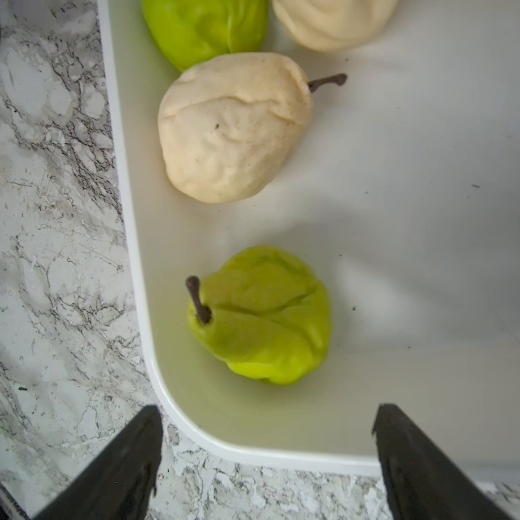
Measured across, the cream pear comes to 0.067 m.
